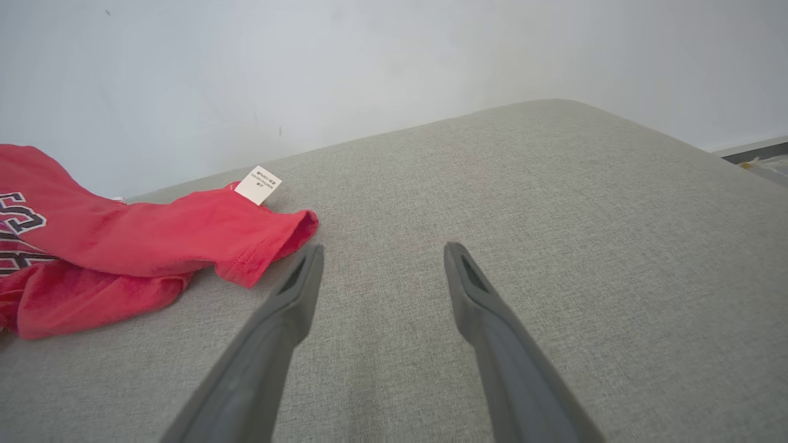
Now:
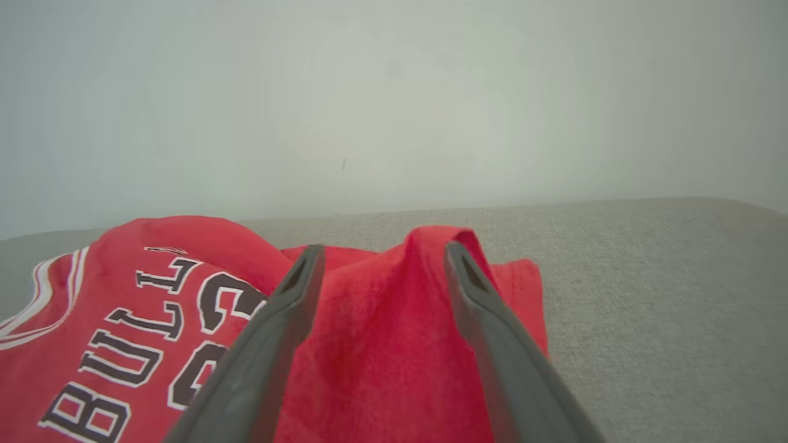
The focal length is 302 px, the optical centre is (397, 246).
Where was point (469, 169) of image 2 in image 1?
[374, 114]
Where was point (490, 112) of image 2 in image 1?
[380, 68]
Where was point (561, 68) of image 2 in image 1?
[420, 31]
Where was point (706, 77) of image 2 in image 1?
[516, 26]
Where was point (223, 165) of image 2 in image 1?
[175, 137]
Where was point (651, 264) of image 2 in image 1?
[469, 128]
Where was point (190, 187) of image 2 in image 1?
[146, 162]
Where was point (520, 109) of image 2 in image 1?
[400, 64]
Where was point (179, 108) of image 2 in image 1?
[131, 92]
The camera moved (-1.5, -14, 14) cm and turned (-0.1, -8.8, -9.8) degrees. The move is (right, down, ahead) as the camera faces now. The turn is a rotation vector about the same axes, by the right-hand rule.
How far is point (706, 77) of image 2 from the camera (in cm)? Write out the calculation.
Match in image 1: (516, 26)
Lens distortion: too large to triangulate
Depth ≈ 33.2 cm
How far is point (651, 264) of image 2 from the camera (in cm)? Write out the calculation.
Match in image 1: (469, 128)
Lens distortion: small
Corrected for the turn = (469, 128) rotated by (0.1, 8.8, 9.8) degrees = (541, 140)
Shift in y = 140 − 264 = -124 px
Pixels from centre = 140 − 246 = -106 px
Depth = (focal length × move down − pixels from centre × move ahead) / shift = (302 × (-14) − (-106) × 14) / (-124) = (-4228 − (-1484)) / (-124) = -2744 / (-124) = 22.1 cm
